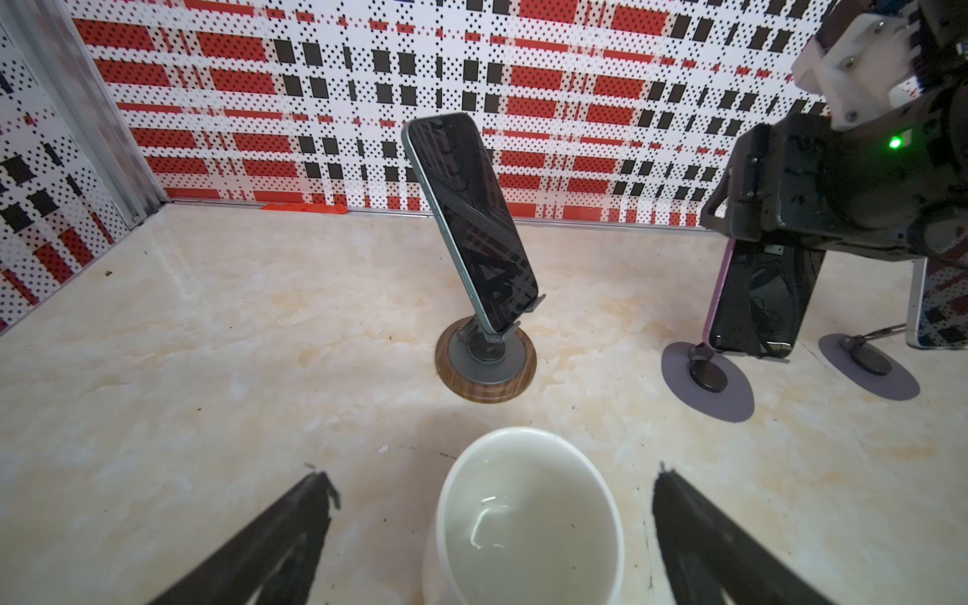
Which is closer to the gripper's fingertips, the purple-edged phone located at (760, 299) or the round wood-rimmed stand located at (485, 367)? Answer in a sentence. It's the round wood-rimmed stand that's closer.
Do I correct left or right to get aligned with the flat grey oval stand located at (705, 380)? Tell me briefly. The flat grey oval stand located at (705, 380)? right.
What's the depth to the green-edged phone located at (472, 220), in centimeters? Tell me briefly. Close to 24.1 centimeters.
The flat grey oval stand located at (705, 380): how far in front of the fingers, along the direction the hand points, in centimeters? Tell me briefly. Approx. 19.2 centimeters.
